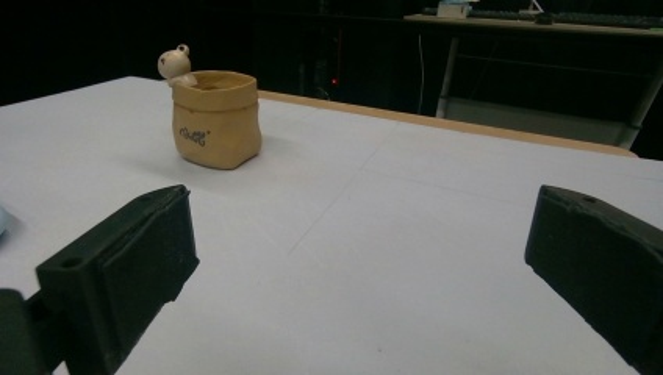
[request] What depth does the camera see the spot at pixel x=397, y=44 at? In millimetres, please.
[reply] Seen from the camera, the spot at pixel x=397, y=44 lies at a depth of 1574 mm.
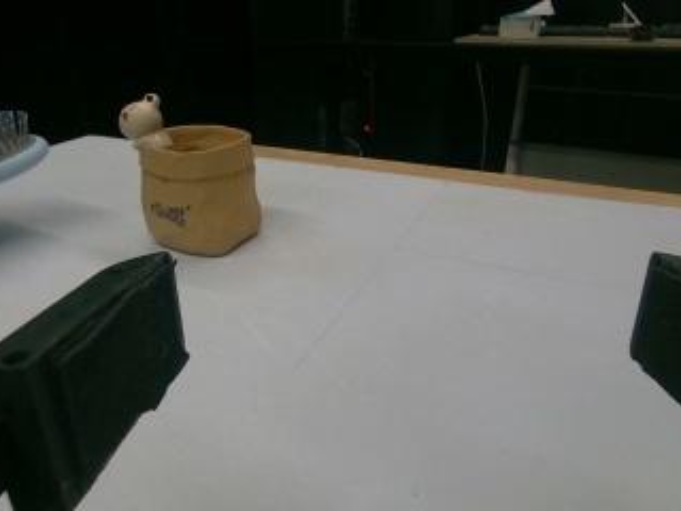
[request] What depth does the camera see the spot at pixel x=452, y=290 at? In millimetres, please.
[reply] Seen from the camera, the spot at pixel x=452, y=290 lies at a depth of 282 mm.
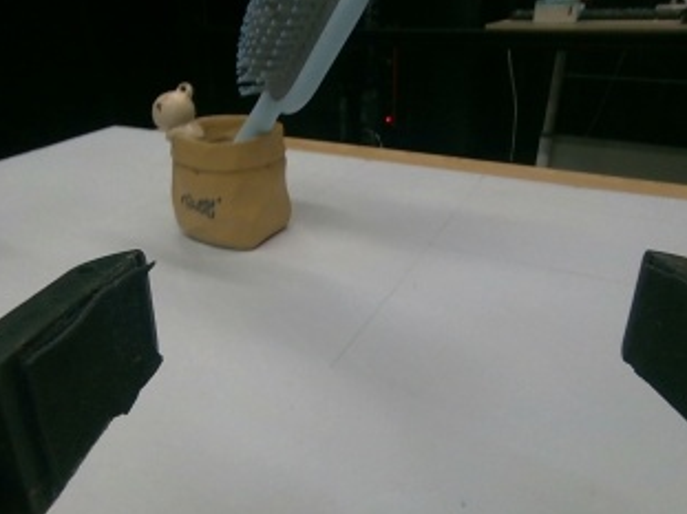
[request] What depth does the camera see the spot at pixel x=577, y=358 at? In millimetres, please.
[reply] Seen from the camera, the spot at pixel x=577, y=358 lies at a depth of 226 mm.
